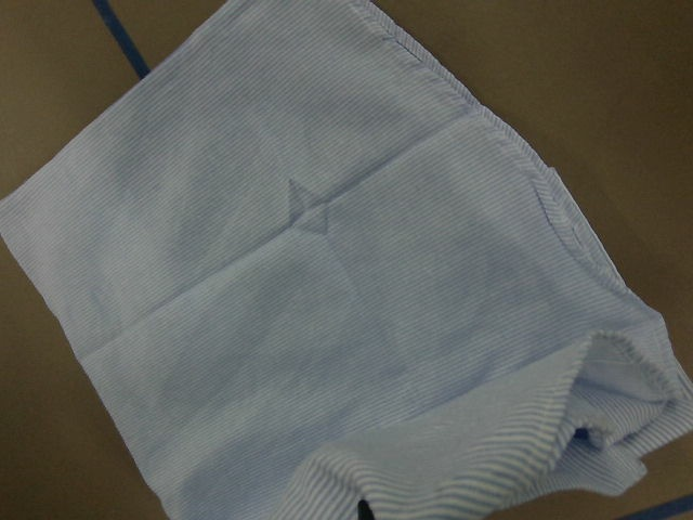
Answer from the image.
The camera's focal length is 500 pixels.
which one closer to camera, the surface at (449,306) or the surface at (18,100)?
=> Of the surface at (449,306) and the surface at (18,100), nearest the camera position is the surface at (449,306).
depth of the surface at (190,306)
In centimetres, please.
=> The image puts the surface at (190,306) at a depth of 35.1 centimeters.
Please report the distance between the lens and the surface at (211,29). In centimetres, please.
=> The camera sees the surface at (211,29) at a depth of 32.1 centimeters.
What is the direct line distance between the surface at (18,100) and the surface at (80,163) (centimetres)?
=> A string stretched from the surface at (18,100) to the surface at (80,163) would measure 7.0 centimeters.
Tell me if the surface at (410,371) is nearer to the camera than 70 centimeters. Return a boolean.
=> True
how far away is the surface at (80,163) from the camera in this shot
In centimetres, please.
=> The estimated depth of the surface at (80,163) from the camera is 36.2 centimeters.
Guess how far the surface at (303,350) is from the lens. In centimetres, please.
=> Seen from the camera, the surface at (303,350) lies at a depth of 33.2 centimeters.
